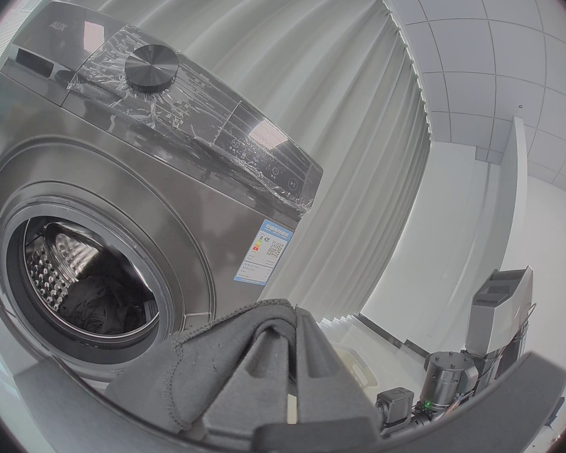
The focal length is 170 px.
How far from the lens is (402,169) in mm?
1469

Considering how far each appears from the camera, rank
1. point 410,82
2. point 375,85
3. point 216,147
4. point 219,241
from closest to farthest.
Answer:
point 216,147 < point 219,241 < point 375,85 < point 410,82

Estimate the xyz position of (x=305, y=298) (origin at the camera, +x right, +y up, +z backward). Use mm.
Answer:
(159, -519, -1200)

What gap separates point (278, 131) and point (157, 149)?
0.160m

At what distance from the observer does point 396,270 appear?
2.022 m

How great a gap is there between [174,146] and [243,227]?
0.138 meters

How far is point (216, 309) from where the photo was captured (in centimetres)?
26.6

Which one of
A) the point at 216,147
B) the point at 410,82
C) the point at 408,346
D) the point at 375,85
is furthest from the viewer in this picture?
the point at 408,346

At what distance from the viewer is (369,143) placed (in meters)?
1.011

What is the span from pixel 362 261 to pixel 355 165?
3.139 ft

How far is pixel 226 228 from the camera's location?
231 mm

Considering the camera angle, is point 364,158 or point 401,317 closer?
point 364,158

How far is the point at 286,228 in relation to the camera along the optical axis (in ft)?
0.949

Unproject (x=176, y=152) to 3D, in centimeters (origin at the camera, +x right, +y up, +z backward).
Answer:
(-11.9, 8.1, -16.5)

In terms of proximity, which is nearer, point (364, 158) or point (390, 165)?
point (364, 158)

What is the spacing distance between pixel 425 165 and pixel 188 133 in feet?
9.987

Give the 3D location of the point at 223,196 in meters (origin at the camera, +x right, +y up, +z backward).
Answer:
(-0.076, 0.038, -0.214)

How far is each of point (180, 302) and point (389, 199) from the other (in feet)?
5.498

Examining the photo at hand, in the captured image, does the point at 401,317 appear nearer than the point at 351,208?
No

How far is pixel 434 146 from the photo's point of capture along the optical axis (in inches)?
78.32

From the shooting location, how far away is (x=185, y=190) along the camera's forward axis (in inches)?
7.34

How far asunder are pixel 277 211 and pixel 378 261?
6.421ft

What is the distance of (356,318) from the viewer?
2150mm
